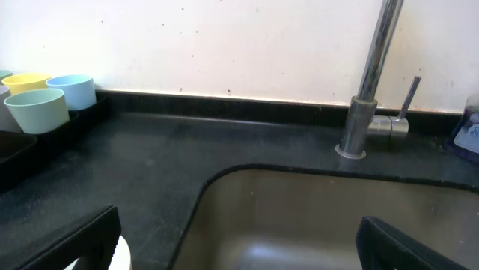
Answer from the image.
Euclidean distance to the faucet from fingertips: 0.339 metres.
